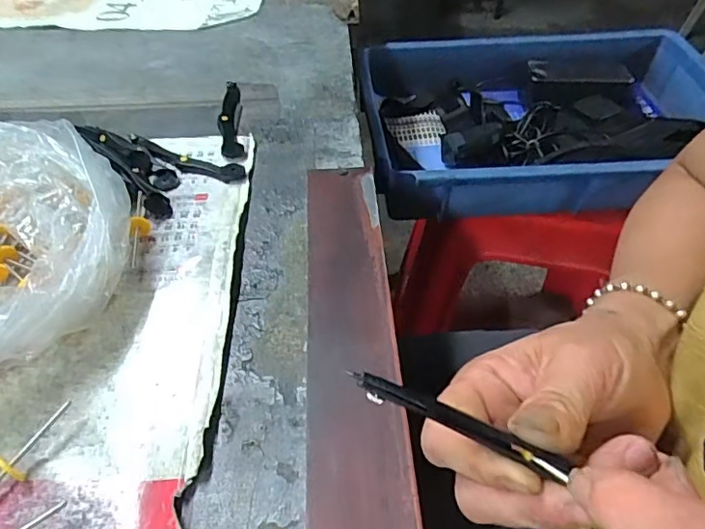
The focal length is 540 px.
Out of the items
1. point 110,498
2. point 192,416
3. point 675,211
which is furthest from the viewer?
point 675,211

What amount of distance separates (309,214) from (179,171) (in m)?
0.109

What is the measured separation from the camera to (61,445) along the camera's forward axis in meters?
0.255

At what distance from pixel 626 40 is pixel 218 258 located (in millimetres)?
686

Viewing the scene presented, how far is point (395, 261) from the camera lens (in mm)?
1163

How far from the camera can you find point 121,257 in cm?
30.3

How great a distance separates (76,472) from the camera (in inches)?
9.65

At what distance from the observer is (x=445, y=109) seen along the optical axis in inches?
26.01

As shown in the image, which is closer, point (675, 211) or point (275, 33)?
point (675, 211)

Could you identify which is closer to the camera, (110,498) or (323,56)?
(110,498)

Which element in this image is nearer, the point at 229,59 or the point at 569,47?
the point at 229,59

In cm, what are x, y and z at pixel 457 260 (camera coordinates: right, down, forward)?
(13.0, -0.5, 68.4)

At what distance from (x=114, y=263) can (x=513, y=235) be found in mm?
478

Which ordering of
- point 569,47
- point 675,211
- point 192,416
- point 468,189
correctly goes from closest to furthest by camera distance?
point 192,416
point 675,211
point 468,189
point 569,47

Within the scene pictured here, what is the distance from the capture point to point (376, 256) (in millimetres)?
343

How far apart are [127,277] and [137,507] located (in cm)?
14.2

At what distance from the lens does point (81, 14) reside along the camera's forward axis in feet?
1.882

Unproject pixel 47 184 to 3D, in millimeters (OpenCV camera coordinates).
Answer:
(-186, -49, 314)

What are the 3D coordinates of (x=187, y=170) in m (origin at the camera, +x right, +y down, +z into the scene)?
(-0.123, -0.070, 0.393)

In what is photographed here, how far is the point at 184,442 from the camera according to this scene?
254mm

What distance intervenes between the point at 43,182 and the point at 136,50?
274mm

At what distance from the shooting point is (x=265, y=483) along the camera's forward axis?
24.8 centimetres

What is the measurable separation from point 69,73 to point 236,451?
0.421 m
